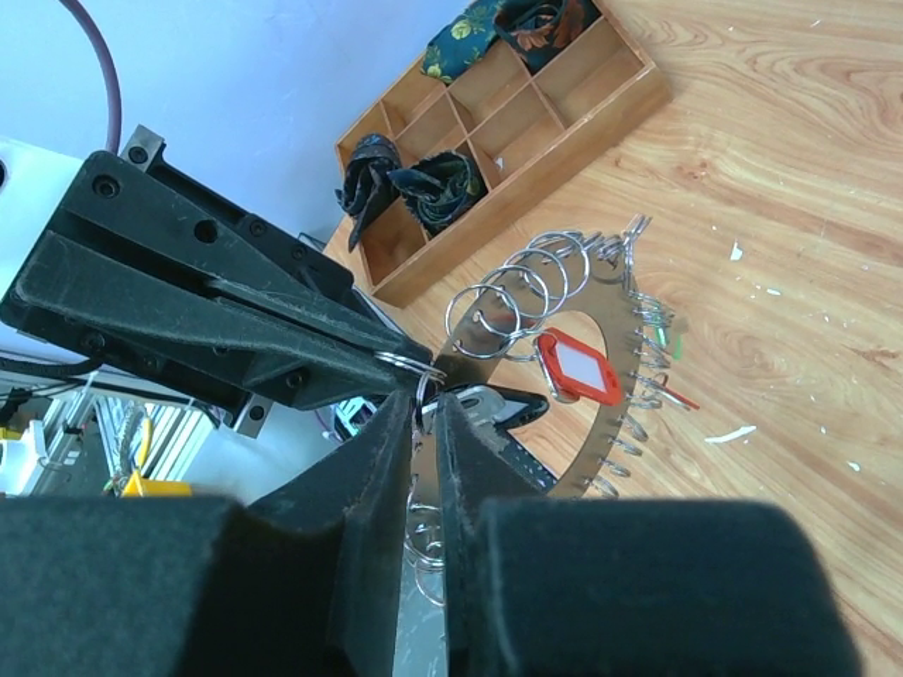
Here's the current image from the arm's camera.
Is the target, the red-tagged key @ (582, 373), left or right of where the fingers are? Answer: right
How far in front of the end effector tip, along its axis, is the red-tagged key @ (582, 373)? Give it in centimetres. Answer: 3 centimetres
